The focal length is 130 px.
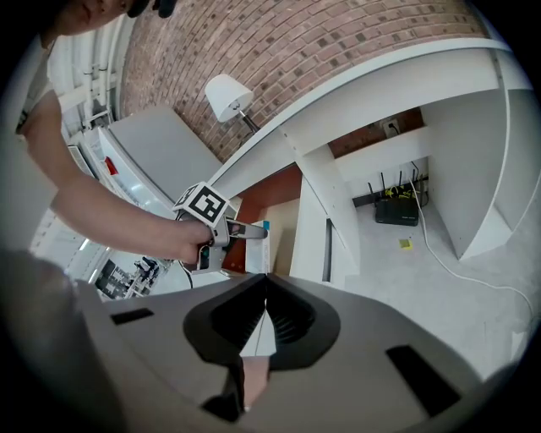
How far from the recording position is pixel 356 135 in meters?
0.555

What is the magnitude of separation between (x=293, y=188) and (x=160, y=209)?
0.812 meters

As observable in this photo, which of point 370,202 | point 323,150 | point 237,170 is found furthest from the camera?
point 370,202

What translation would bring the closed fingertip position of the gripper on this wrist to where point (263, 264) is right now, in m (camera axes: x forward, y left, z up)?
(0.179, 0.005, -0.068)

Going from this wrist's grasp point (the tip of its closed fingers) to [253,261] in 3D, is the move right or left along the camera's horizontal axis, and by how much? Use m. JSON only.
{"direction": "left", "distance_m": 0.031}

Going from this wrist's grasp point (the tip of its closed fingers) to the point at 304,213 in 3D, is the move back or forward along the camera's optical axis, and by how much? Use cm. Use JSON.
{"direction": "forward", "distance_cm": 15.7}

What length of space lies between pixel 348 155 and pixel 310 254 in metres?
0.583

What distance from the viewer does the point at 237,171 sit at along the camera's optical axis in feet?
1.114

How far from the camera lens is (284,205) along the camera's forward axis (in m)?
0.465

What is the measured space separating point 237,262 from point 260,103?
0.841 meters

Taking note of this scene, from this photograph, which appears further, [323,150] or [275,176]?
[323,150]

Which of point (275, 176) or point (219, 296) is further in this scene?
point (275, 176)

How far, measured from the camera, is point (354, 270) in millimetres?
530

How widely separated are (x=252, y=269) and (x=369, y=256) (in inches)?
26.02

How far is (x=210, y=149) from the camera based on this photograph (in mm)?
971

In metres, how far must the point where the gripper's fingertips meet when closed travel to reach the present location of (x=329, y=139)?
0.247

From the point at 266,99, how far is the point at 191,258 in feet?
2.737

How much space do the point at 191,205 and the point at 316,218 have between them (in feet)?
0.870

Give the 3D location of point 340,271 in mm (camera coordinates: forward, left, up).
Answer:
(372, -239, -196)

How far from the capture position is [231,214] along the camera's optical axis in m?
0.926

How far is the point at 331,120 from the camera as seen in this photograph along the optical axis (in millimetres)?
181

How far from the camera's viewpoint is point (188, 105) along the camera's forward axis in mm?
715

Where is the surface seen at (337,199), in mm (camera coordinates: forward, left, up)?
(426, -248, 47)

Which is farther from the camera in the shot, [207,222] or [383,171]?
[383,171]

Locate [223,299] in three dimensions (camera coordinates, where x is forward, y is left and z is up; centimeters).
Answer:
(5.9, 2.4, -4.7)

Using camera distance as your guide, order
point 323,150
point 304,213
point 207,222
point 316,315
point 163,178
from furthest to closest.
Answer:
point 163,178
point 323,150
point 304,213
point 207,222
point 316,315

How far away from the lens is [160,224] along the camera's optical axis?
160mm
